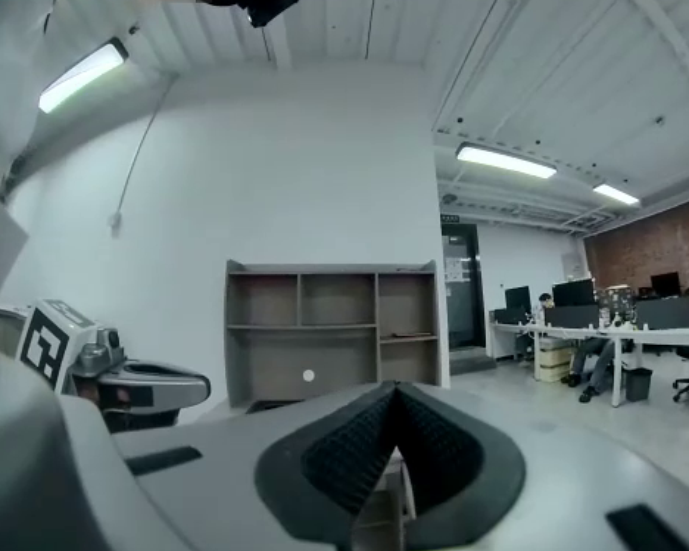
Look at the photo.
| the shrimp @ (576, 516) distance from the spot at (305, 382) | not in the image |
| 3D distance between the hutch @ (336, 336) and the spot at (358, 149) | 0.984 meters |
